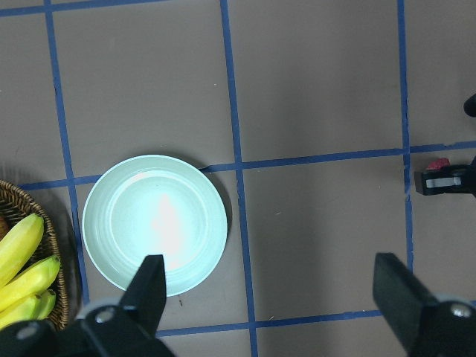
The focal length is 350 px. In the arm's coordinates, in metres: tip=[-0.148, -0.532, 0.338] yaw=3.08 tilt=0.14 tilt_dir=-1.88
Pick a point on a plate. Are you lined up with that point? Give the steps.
Plate: at (152, 204)
Spot straight below the gripper: (249, 187)
Gap right in the picture ≈ -0.137 m
Gap up in the picture ≈ -0.021 m
Picture right, in the arm's axes = (cos(yaw), sin(yaw)) = (cos(3.08), sin(3.08)) = (-0.998, 0.062)
Picture up, in the arm's axes = (-sin(yaw), cos(yaw)) = (-0.062, -0.998)
Move = gap right · picture right + gap up · picture up = -0.137 · (-0.998, 0.062) + (-0.021) · (-0.062, -0.998) = (0.138, 0.012) m
Target = tip + move = (-0.148, -0.532) + (0.138, 0.012) = (-0.010, -0.520) m
Length of the move = √(0.138² + 0.012²) = 0.139 m
Lined up (within 0.02 m)? 0.139 ≥ 0.02, so no
